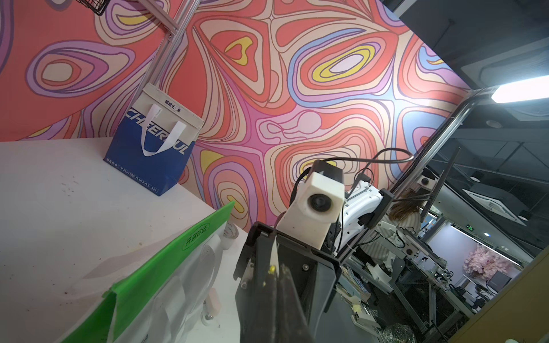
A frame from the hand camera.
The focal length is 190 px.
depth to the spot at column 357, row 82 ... 0.717 meters
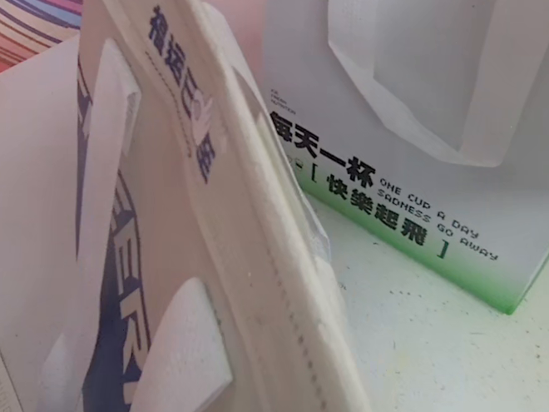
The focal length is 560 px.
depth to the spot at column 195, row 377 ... 0.130 meters
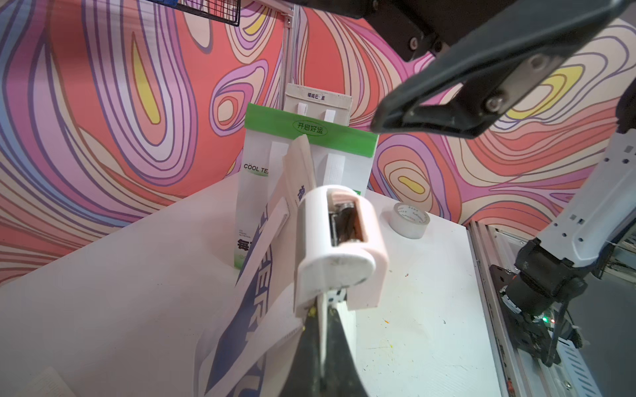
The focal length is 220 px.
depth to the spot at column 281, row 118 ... 0.324 meters
